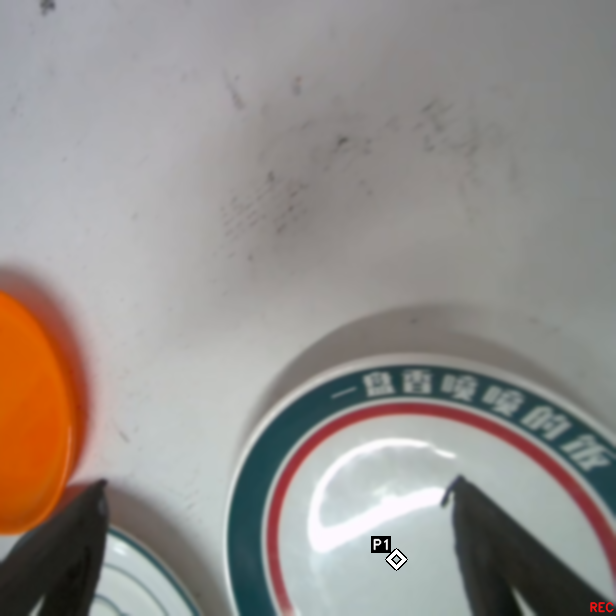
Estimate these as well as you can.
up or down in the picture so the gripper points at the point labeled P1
Down
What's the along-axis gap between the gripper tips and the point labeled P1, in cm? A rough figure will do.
Approximately 3 cm
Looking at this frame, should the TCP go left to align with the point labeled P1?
No
